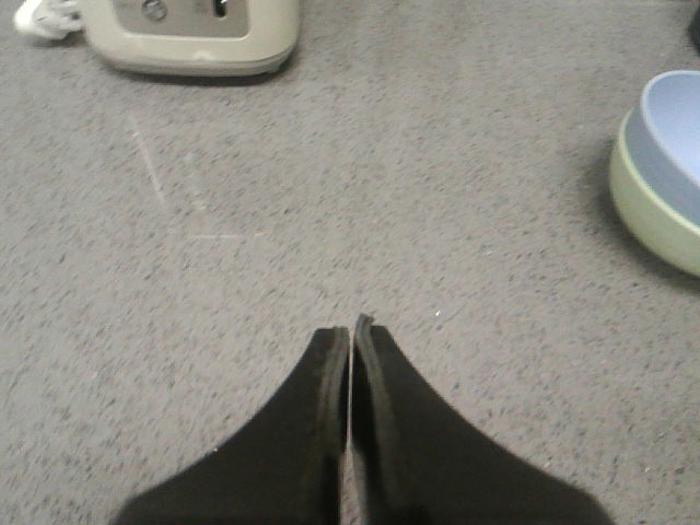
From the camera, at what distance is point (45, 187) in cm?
32.5

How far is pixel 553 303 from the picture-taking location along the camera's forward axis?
1.006 ft

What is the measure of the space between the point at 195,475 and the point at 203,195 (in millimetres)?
282

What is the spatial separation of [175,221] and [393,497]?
28.0 centimetres

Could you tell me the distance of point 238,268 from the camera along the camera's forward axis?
0.302m

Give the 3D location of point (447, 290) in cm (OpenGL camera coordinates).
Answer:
(5.5, -3.0, -30.5)

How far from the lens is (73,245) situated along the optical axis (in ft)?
0.992

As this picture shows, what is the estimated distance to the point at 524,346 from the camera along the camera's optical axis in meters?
0.289

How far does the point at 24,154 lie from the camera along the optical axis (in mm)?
340

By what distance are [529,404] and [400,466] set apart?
0.741 ft

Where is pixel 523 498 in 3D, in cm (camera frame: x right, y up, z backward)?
(1.9, -2.9, -5.9)

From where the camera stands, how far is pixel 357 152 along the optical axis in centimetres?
36.5

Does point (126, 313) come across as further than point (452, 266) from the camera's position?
No

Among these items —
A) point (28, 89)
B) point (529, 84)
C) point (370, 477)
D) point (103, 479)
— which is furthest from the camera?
point (529, 84)

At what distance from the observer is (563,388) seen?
27.6 cm

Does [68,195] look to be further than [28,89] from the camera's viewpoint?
No

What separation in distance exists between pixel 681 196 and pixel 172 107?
0.319 meters

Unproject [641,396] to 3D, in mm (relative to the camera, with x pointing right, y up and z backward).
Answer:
(149, -81, -277)

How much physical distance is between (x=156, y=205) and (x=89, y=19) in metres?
0.137

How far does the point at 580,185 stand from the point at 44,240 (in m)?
0.335

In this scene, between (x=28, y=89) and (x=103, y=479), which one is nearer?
(x=103, y=479)

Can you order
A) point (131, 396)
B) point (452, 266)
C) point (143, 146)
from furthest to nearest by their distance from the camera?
point (143, 146), point (452, 266), point (131, 396)

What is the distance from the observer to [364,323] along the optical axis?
286 mm
